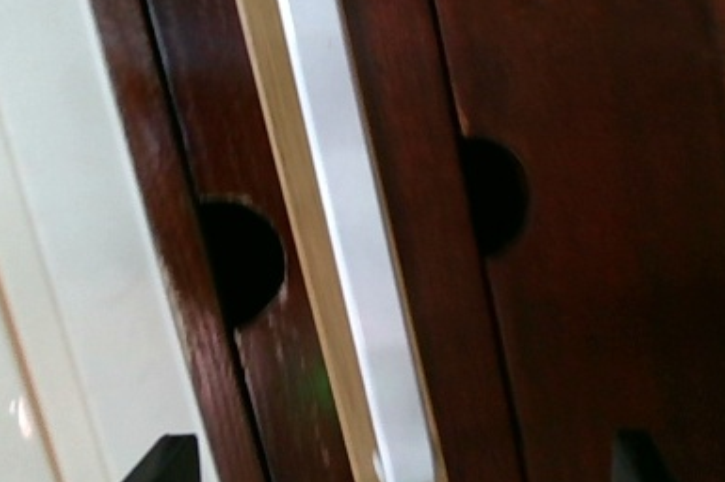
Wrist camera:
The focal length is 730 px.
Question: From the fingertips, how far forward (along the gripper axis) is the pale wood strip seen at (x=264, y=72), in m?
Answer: Along where the gripper points, the separation between its tips and the pale wood strip seen at (x=264, y=72) is 0.053 metres.

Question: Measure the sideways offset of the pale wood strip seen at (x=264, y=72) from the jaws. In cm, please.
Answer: With respect to the gripper tips, the lateral displacement of the pale wood strip seen at (x=264, y=72) is 4.0 centimetres left.

